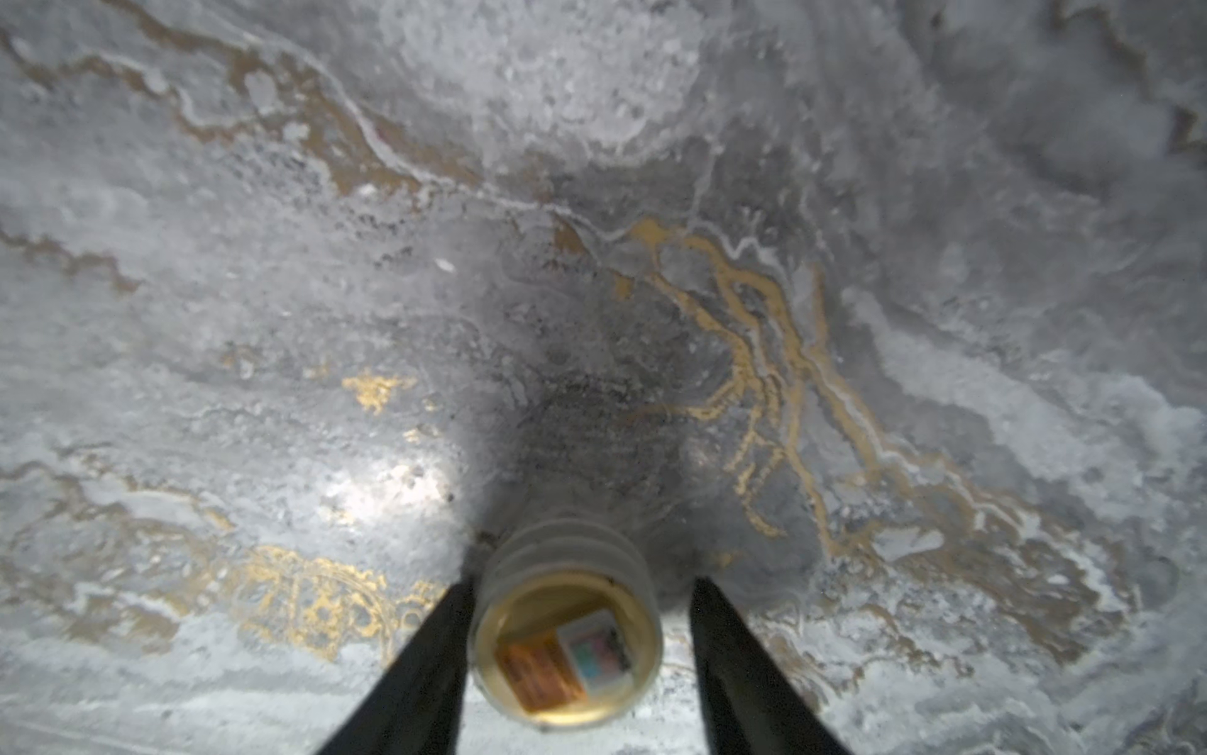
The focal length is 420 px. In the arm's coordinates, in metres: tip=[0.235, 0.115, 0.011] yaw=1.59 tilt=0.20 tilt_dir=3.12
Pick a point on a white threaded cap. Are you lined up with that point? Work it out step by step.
White threaded cap: at (564, 646)
Spot straight below the gripper: (578, 608)
Error right in the image ≈ -0.003 m
Error up in the image ≈ 0.001 m
Image right, in the arm's axes = (cos(yaw), sin(yaw)) = (cos(1.59), sin(1.59)) = (-0.019, 1.000)
Image up, in the arm's axes = (-sin(yaw), cos(yaw)) = (-1.000, -0.019)
Move = error right * image right + error up * image up = -0.003 * (-0.019, 1.000) + 0.001 * (-1.000, -0.019) = (-0.001, -0.003) m
Goal = tip + move = (0.235, 0.115) + (-0.001, -0.003) = (0.234, 0.112) m
Distance to move = sqrt((-0.001)^2 + (-0.003)^2) = 0.003 m
Lined up (within 0.02 m)? 0.003 < 0.02, so yes
